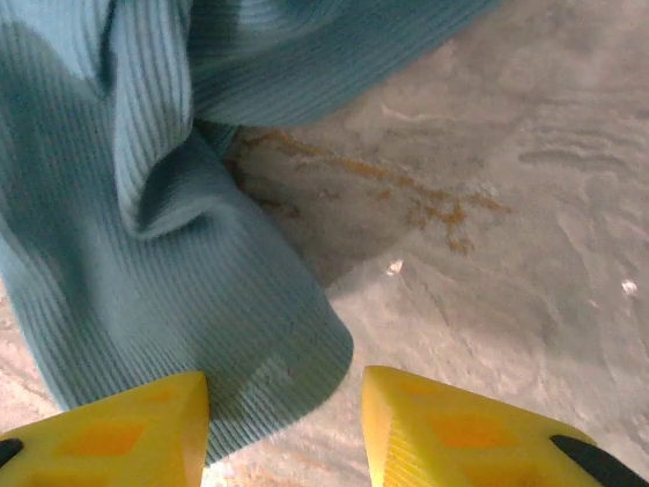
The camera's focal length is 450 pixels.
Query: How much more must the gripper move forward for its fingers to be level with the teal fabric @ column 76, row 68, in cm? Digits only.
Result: 1.4
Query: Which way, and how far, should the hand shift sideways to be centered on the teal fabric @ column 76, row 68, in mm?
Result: left by 37
